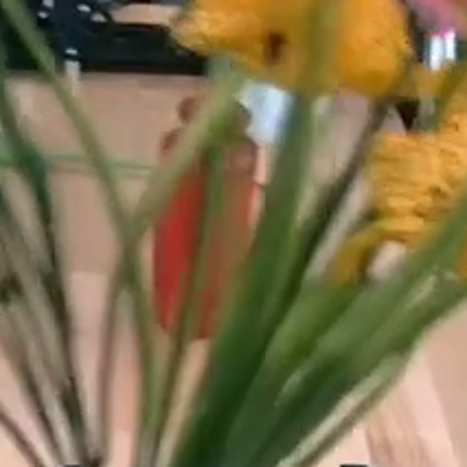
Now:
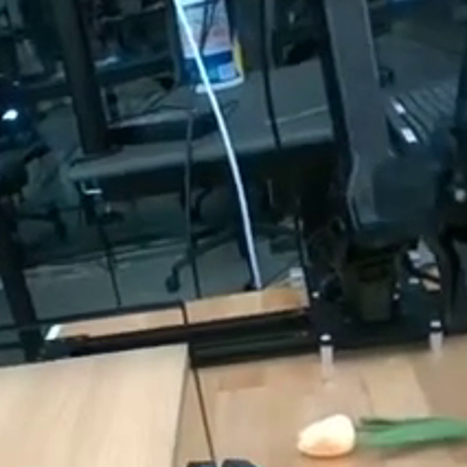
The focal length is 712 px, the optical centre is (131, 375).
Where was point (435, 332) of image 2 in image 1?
[71, 60]
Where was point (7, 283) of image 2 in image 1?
out of view
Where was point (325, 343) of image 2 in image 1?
out of view
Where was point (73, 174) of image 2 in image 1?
out of view
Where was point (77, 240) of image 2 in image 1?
out of view
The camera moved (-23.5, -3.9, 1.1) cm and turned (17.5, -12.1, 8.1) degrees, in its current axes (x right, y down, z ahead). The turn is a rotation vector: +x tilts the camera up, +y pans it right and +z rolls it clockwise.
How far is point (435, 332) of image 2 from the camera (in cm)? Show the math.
In image 1: (71, 60)
Lens distortion: small
Without the rotation = (71, 60) rotated by (-17.5, 12.1, -8.1) degrees = (196, 296)
Parallax in x = 196 − 435 = -239 px
Pixels from centre = 196 − 131 = 65 px
Depth = (focal length × move right − pixels from centre × move ahead) ÷ parallax = (712 × (-23.5) − 65 × 1.1) ÷ (-239) = (-16732 − 71.5) ÷ (-239) = -16803.5 ÷ (-239) = 70.3 cm
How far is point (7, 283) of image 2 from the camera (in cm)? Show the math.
In image 1: out of view, so can't triangulate
Depth ≈ 226.2 cm
